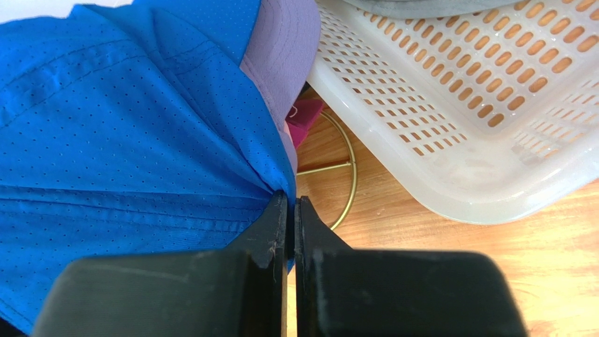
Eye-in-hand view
What's the z-distance of pixel (510, 16) from the camera? [cm] Answer: 20.5 cm
farther from camera: the basket at (457, 154) than pixel (562, 189)? Answer: yes
How far into the scene is pixel (481, 23), counting from the camera? [cm] Answer: 21.6 cm
How much distance separates the camera from pixel (103, 171)? [cm] Answer: 13.0 cm
